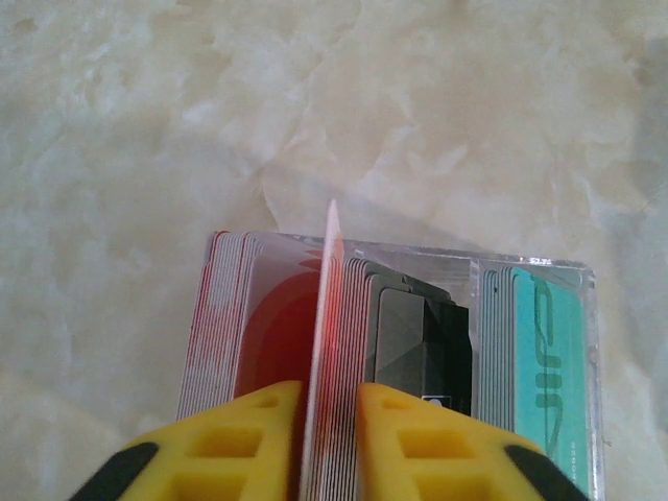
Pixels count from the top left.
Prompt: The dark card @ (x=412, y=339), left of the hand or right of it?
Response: I'd say right.

